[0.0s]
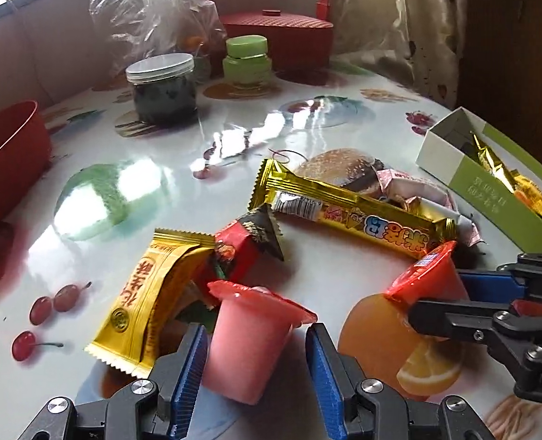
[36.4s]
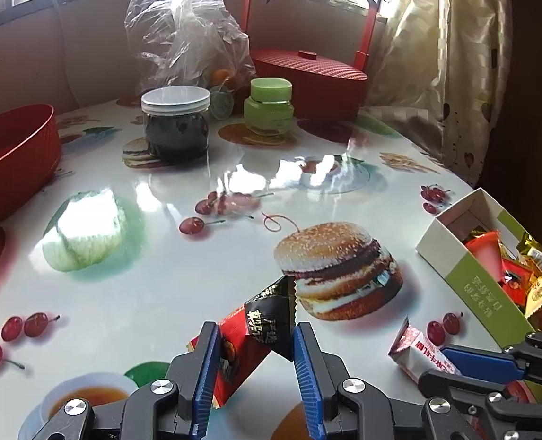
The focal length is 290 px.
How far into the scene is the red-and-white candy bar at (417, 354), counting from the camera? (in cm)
About 13.5 cm

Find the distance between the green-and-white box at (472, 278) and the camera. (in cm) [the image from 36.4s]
About 18.5 cm

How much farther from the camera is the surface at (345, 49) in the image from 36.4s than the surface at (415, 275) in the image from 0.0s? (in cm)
50.1 cm

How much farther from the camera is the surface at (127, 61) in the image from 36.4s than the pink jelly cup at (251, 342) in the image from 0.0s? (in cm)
29.6 cm

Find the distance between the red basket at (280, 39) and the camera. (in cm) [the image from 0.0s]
About 37.0 cm

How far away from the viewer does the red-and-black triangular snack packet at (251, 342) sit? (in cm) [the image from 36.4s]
About 10.7 cm

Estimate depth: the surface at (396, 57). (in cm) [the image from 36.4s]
About 64.4 cm

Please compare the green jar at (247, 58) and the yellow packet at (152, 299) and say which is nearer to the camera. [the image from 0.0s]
The yellow packet

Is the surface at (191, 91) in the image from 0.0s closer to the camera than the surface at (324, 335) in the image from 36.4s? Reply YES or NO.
NO

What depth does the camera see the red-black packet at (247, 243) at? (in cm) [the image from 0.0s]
About 14.8 cm

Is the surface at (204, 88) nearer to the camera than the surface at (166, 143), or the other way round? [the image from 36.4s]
The surface at (166, 143)

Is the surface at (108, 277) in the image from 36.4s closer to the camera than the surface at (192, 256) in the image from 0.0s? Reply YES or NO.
NO

